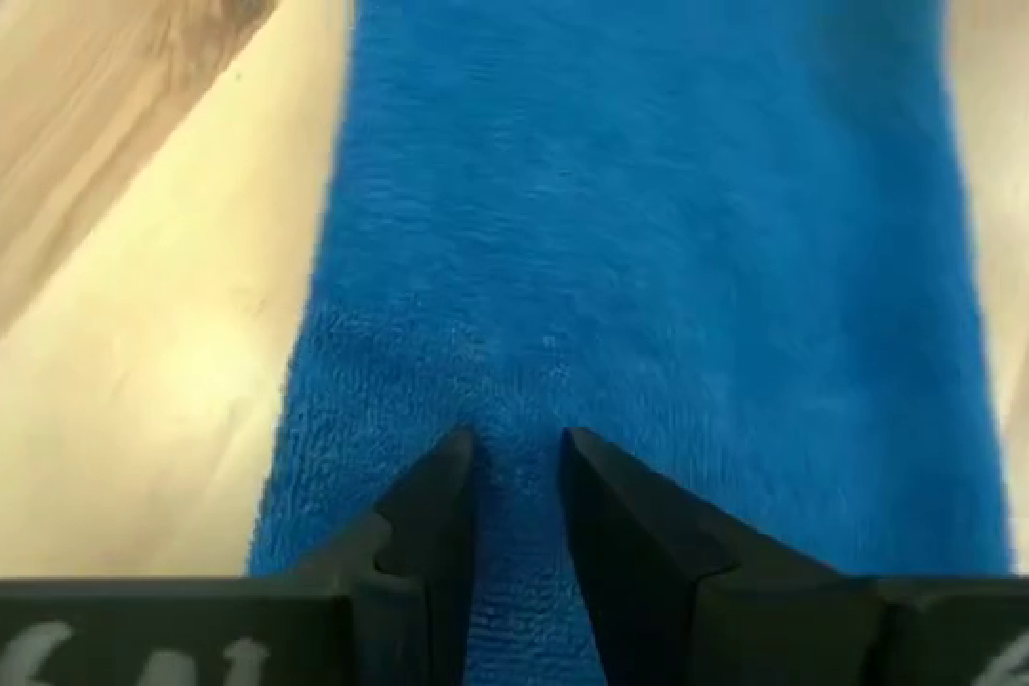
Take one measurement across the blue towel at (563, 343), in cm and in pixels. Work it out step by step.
Physical span ≈ 13.2 cm
Edge pixels: (298, 343), (982, 343)
Apparent span = 982 - 298 = 684 px
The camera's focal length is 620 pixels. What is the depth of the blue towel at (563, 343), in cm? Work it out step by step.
Depth = focal length × physical span / apparent span = 620 × 13.2 / 684 = 12.0 cm
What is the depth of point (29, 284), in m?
0.105
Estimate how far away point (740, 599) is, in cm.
5.0
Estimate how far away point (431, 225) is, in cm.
11.4
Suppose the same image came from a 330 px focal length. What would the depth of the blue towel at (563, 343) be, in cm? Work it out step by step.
Depth = focal length × physical span / apparent span = 330 × 13.2 / 684 = 6.4 cm
